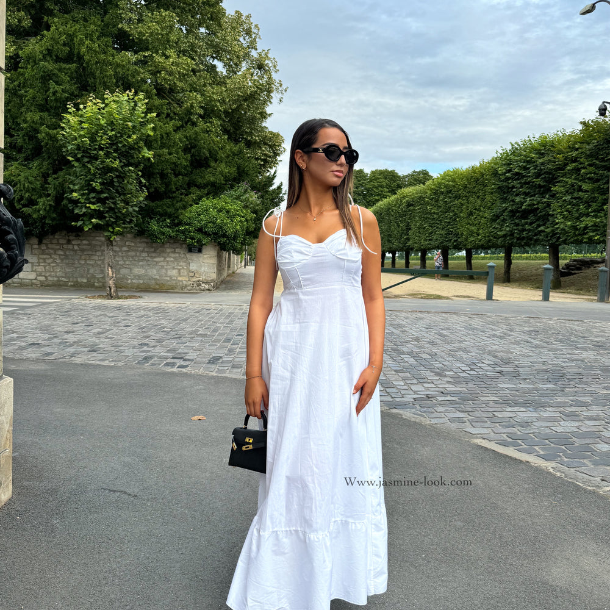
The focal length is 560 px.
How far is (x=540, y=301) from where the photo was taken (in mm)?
18938

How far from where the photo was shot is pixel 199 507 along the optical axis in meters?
3.36

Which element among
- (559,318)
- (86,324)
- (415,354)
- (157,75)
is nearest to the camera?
(415,354)

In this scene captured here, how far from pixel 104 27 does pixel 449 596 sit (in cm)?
2506

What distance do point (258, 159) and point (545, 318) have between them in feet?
65.5

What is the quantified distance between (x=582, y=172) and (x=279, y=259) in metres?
27.8

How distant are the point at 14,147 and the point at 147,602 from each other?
72.9 feet

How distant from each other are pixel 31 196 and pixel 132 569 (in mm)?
19623

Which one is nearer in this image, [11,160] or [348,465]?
[348,465]

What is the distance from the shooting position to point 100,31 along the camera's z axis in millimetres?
21250

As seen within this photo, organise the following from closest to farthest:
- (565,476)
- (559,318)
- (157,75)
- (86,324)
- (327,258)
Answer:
(327,258), (565,476), (86,324), (559,318), (157,75)

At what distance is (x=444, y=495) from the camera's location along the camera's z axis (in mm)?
3613

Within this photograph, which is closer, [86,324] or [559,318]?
[86,324]

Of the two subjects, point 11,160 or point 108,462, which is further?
point 11,160

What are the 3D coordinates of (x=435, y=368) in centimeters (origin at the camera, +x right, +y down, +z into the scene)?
(181, 87, 781)

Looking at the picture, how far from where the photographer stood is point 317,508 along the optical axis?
6.92ft

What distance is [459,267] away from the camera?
55562 millimetres

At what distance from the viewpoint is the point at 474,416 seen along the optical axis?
5441 millimetres

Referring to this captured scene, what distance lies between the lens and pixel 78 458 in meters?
4.10

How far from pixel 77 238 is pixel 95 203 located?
513 centimetres

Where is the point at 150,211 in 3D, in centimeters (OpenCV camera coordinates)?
(-563, -340, 2064)

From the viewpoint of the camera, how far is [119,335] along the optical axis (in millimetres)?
9969

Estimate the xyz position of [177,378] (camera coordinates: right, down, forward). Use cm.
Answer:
(-153, 88, 676)
